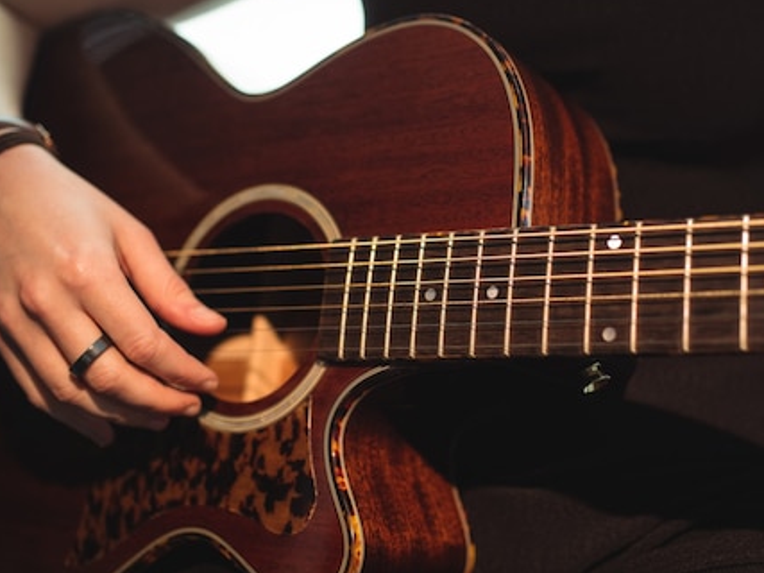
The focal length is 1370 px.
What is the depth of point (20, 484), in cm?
71.0
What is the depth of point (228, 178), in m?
0.700
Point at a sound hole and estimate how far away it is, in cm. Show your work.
Position in the image: (258, 303)
Endpoints: (249, 401), (267, 213)
Apparent span = √((267 - 249)² + (401 - 213)²) = 189 px
Physical span ≈ 9.5 cm
Distance from the camera = focal length · physical span / apparent span = 1370 · 9.5 / 189 = 68.9 cm
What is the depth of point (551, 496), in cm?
64.1
